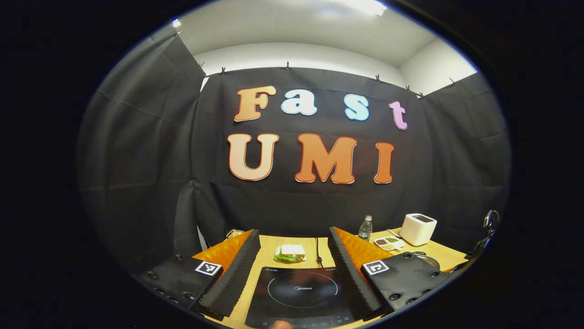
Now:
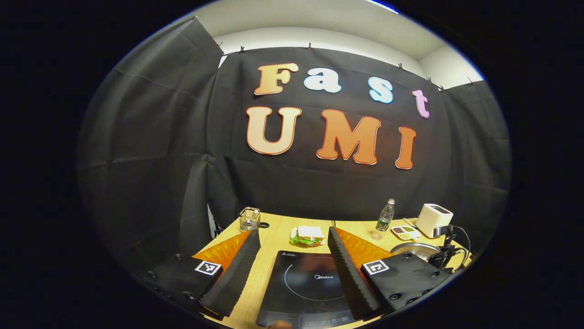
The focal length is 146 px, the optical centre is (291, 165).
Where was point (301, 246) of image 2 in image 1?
[285, 262]
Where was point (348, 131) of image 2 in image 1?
[324, 154]
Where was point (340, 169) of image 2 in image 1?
[319, 190]
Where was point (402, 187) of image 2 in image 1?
[382, 201]
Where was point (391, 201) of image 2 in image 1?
[368, 217]
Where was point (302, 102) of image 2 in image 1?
[280, 127]
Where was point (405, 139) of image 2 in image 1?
[383, 154]
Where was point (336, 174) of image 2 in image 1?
[315, 195]
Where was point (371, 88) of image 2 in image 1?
[347, 107]
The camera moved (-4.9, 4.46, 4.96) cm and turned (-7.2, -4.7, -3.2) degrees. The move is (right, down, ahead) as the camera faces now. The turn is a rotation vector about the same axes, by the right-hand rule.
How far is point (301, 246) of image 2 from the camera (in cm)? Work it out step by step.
In image 1: (285, 262)
Lens distortion: too large to triangulate
Depth ≈ 49.2 cm
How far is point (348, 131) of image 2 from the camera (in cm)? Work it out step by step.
In image 1: (324, 154)
Lens distortion: too large to triangulate
Depth ≈ 74.6 cm
